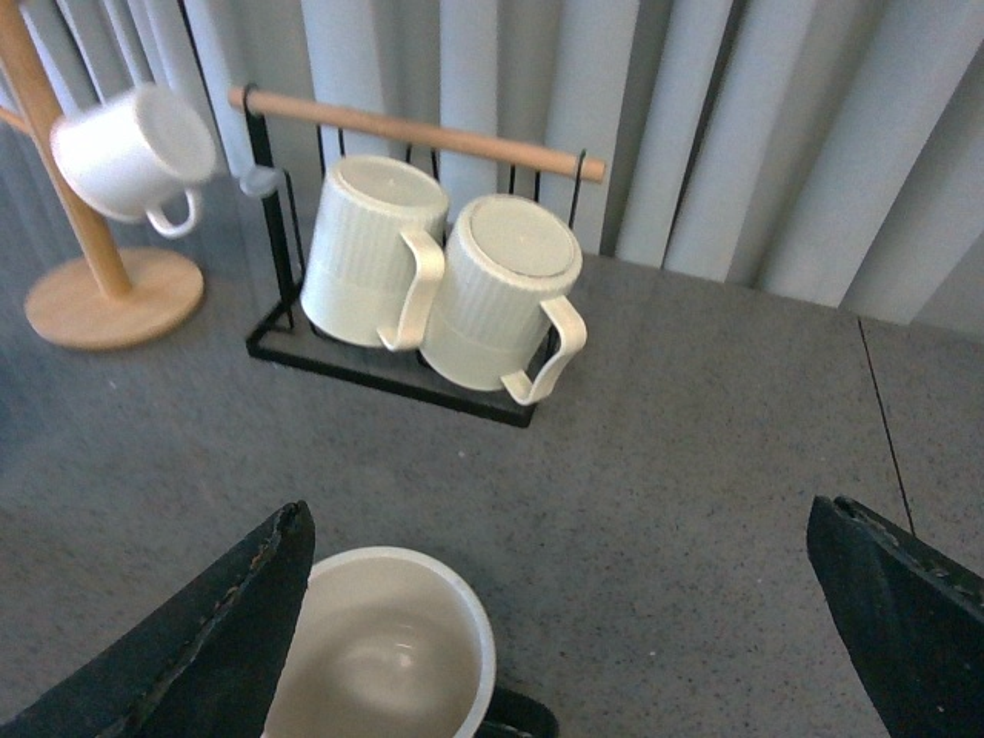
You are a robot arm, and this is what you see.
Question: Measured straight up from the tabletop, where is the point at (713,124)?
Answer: Approximately 15.1 cm.

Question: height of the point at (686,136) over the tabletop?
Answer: Approximately 13.9 cm.

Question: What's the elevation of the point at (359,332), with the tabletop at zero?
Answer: Approximately 7.4 cm.

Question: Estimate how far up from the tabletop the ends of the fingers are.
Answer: Approximately 24.9 cm.

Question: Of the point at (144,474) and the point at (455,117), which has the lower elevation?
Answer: The point at (144,474).

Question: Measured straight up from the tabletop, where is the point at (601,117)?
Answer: Approximately 14.4 cm.

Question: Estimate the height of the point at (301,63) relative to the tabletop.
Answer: Approximately 14.6 cm.

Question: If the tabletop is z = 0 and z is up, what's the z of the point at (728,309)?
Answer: Approximately 0.0 cm.

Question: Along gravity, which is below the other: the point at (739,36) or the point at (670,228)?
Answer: The point at (670,228).

